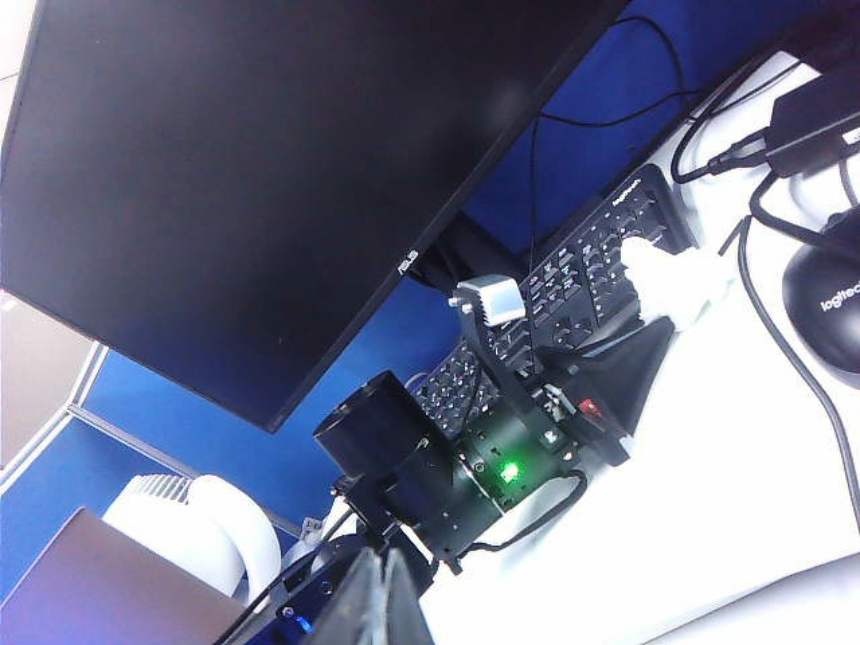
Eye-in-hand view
Estimate the straight-line distance from the gripper tips to the keyboard at (581, 298). (in mm) Roughly is fine.
412 mm
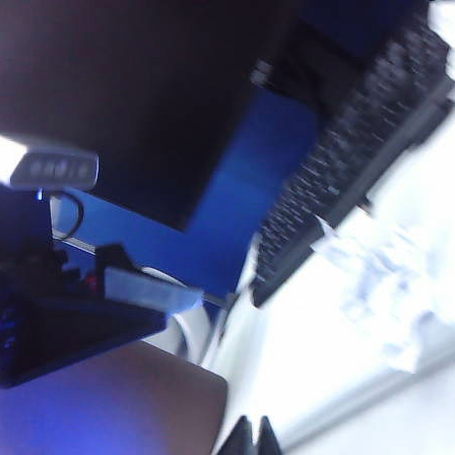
Estimate the straight-line distance from the gripper tips to the keyboard at (399, 102). (in mm) Roughly is fine.
367 mm
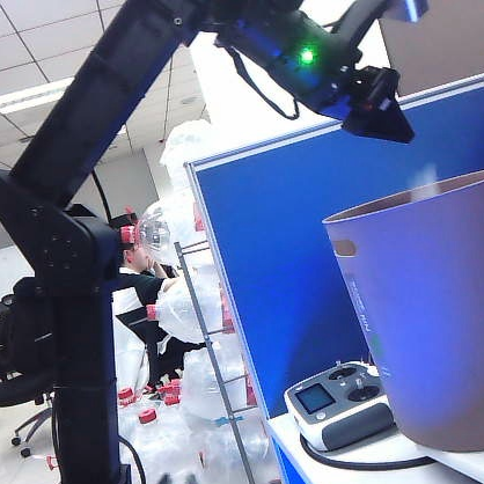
Estimate the straight-line distance from the gripper tips to the trash can at (434, 257). (in mm) Roughly is fine.
436 mm
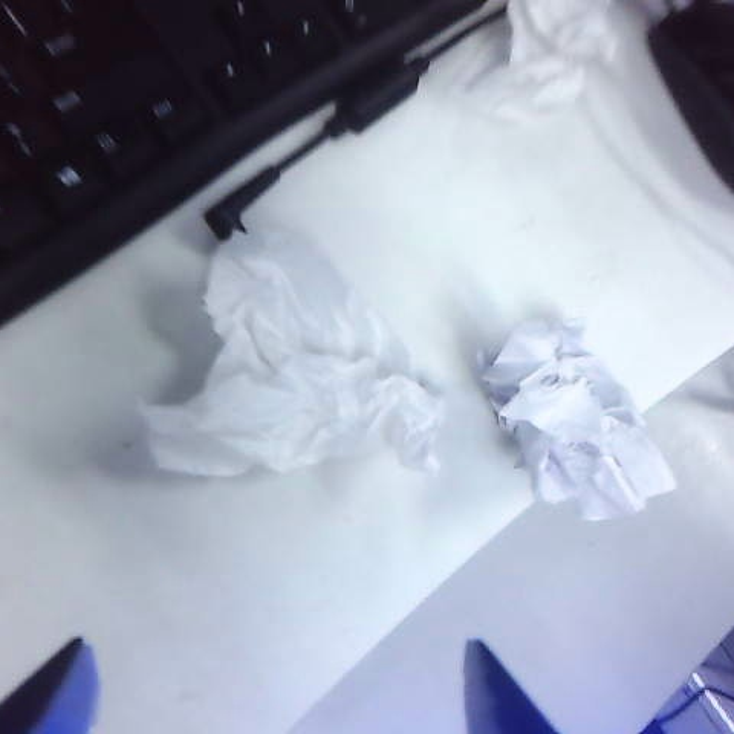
Estimate the straight-line distance from the gripper tips to the black keyboard at (19, 133). (in mm) Roughly is fine.
217 mm
